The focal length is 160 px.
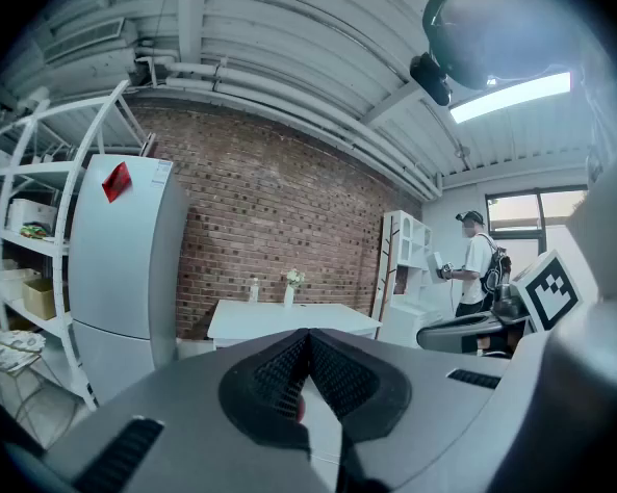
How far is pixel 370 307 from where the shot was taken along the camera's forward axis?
1921 millimetres

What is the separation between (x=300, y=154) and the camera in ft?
4.908

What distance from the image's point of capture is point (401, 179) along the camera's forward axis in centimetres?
211.3

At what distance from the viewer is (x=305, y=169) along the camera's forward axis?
4.986 ft

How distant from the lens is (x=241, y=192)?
123.0 cm

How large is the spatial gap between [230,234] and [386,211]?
79.68 inches

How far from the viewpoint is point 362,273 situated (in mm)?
1847

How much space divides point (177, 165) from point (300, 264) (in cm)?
136.8

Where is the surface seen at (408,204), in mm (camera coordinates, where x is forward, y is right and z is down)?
(2468, 1743, -751)

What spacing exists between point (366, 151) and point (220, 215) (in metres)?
1.804

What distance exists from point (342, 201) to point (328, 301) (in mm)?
1113

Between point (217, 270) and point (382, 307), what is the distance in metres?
1.537

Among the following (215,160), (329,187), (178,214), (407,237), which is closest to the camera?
(178,214)

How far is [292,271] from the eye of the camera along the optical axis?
4.230 ft

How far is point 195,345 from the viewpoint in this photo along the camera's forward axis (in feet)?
3.190

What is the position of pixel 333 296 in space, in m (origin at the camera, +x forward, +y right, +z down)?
(1.636, 0.271, 0.544)

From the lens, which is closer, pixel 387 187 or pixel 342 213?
pixel 342 213

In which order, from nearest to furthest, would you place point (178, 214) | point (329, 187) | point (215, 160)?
point (178, 214) < point (215, 160) < point (329, 187)

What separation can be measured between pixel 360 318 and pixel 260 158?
166.0 cm

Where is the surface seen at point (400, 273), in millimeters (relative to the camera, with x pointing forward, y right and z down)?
(2130, 1357, 383)

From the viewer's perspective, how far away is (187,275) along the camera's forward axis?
3.339 ft

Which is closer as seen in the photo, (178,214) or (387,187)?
(178,214)

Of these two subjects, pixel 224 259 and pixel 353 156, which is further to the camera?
pixel 353 156
